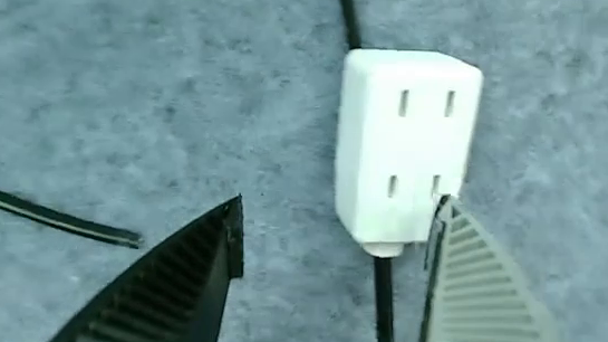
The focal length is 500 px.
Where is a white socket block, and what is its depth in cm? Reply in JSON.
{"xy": [406, 143], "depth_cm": 12.5}
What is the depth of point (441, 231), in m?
0.114
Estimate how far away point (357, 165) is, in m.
0.129
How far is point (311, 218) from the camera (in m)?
0.158
